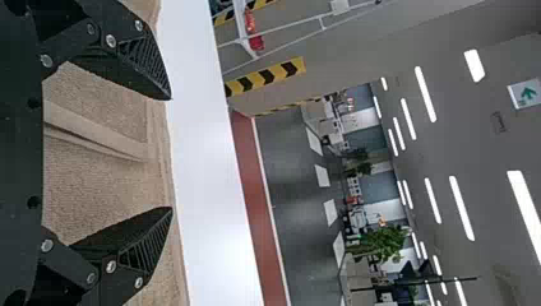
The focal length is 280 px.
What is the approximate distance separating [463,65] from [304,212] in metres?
3.172

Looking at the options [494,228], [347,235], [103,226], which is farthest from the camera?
[347,235]

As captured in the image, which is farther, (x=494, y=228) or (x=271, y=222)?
(x=494, y=228)

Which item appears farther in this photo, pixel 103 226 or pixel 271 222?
pixel 271 222

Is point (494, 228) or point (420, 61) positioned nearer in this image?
point (420, 61)

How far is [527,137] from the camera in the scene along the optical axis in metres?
2.846

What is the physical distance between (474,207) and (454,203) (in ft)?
3.636

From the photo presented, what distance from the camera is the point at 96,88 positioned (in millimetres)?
252

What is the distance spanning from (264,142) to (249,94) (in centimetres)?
110.7

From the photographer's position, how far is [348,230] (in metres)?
9.202

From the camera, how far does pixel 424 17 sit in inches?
72.71

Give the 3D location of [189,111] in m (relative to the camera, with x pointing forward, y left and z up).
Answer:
(0.404, 0.124, 0.059)

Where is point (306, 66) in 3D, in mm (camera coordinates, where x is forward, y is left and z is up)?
(2129, -247, 654)

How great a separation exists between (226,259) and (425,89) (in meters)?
6.362

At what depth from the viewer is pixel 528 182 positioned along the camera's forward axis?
9.961 ft

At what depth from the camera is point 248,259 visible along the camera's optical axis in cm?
46.4

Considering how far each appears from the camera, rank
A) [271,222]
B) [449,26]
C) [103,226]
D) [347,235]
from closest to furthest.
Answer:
[103,226]
[449,26]
[271,222]
[347,235]

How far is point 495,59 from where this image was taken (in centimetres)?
304.3

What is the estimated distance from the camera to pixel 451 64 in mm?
4266

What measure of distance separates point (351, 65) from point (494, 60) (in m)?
2.022

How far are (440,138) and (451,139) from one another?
0.644 metres

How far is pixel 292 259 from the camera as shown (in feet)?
11.132

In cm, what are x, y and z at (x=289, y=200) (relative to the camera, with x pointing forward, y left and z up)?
(387.2, -20.0, -68.3)
